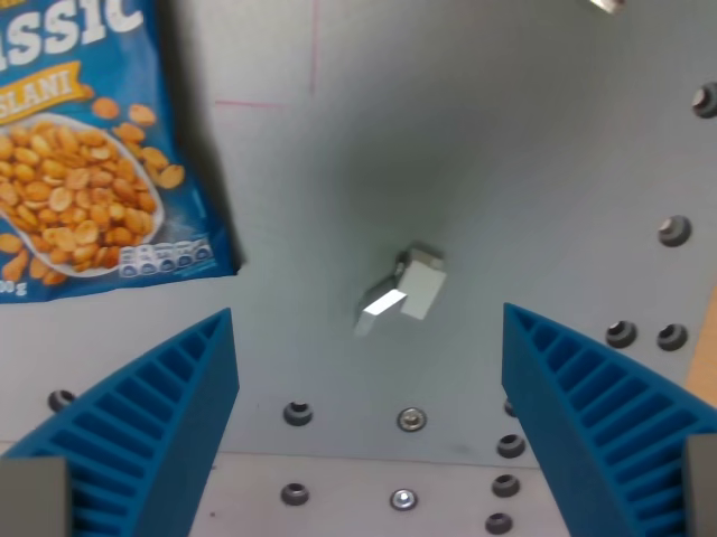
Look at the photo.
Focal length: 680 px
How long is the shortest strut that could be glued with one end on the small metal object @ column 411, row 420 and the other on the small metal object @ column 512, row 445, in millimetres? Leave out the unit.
49

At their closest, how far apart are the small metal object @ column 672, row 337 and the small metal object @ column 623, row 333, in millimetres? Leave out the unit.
12

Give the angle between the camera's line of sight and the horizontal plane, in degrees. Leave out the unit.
69

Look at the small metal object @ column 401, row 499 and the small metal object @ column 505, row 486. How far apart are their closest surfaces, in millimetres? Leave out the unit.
47

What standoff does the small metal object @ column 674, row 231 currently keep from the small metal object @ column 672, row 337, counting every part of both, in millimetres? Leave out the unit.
49

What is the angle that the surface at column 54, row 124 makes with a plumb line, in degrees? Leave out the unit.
81

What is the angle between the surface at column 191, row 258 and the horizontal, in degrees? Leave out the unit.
19

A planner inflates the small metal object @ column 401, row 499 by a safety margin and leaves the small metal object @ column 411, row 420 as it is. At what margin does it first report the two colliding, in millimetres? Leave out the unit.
43

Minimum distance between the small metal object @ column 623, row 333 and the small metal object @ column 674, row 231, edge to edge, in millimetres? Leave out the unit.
49

